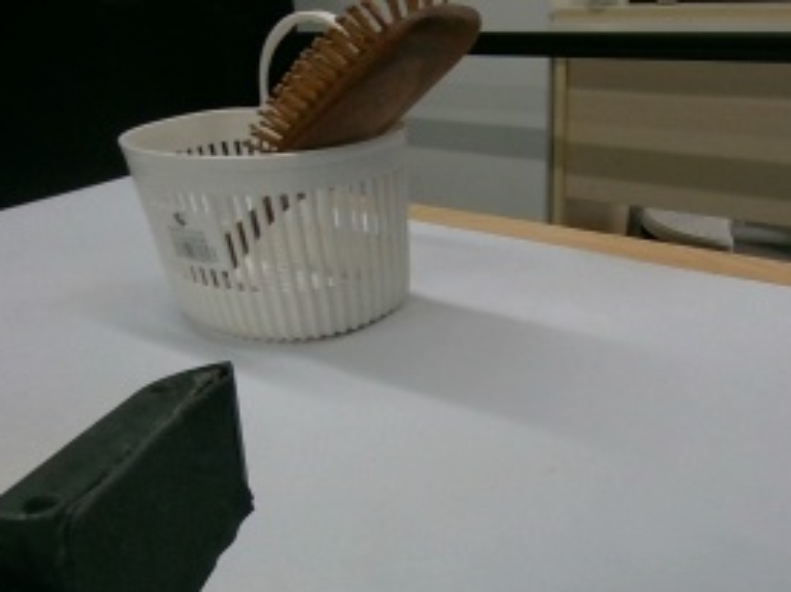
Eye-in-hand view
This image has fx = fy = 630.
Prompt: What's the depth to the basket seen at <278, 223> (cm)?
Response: Around 30 centimeters.

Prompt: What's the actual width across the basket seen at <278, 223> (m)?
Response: It's about 0.13 meters across.

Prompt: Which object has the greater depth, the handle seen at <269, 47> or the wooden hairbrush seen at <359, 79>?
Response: The handle is the more distant one.

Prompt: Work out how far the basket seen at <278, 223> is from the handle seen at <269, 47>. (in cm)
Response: Just about 14 centimeters.

